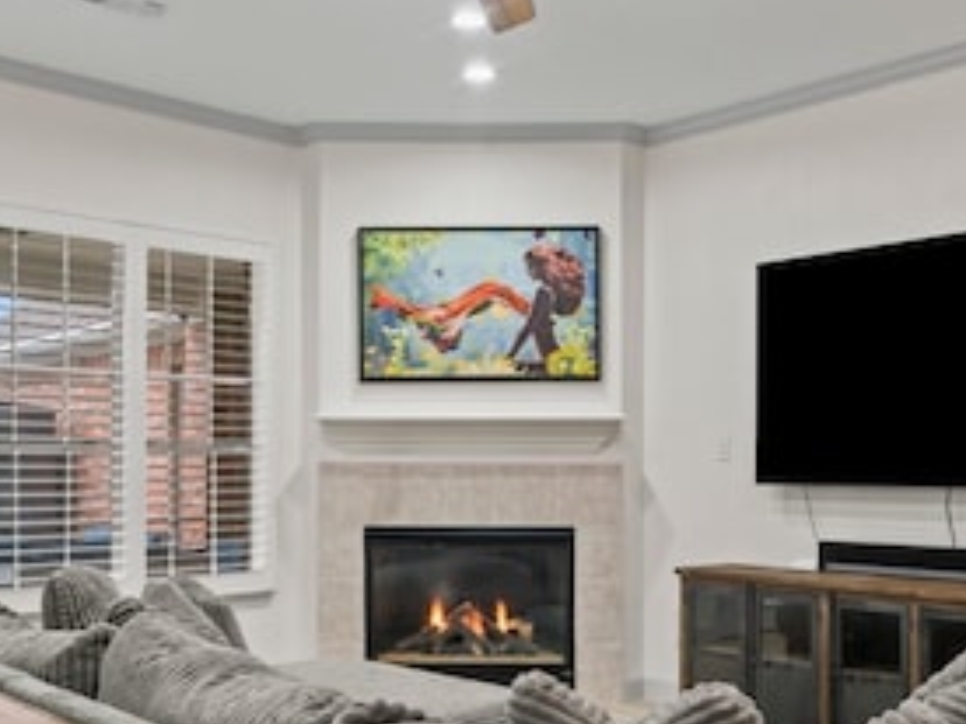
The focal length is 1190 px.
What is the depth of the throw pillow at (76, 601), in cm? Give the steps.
Endpoints: (40, 597), (122, 597)
True span: about 20.6 cm
Apparent span = 122 - 40 = 82 px
Depth = focal length * true span / apparent span = 1190 * 20.6 / 82 = 299.0 cm
